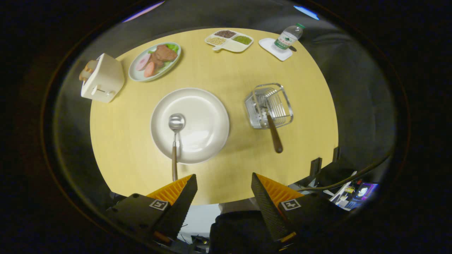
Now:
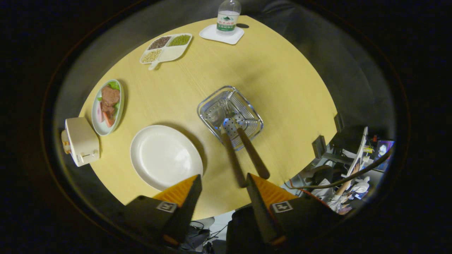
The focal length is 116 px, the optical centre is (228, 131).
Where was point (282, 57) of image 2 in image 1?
[311, 83]
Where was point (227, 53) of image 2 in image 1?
[275, 65]
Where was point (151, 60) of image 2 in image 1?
[215, 44]
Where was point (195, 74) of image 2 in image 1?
[247, 69]
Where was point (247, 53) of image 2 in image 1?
[288, 71]
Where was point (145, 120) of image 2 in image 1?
[188, 84]
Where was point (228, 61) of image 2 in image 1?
[273, 71]
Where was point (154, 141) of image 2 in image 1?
[187, 104]
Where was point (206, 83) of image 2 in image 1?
[253, 79]
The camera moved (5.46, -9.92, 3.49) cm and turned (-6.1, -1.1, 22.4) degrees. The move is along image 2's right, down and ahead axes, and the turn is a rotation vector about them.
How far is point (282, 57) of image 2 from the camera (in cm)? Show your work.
Same point in image 1: (311, 83)
Lens distortion: too large to triangulate
Estimated depth ≈ 28.4 cm
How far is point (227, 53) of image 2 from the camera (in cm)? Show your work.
Same point in image 1: (275, 65)
Lens distortion: too large to triangulate
Estimated depth ≈ 26.5 cm
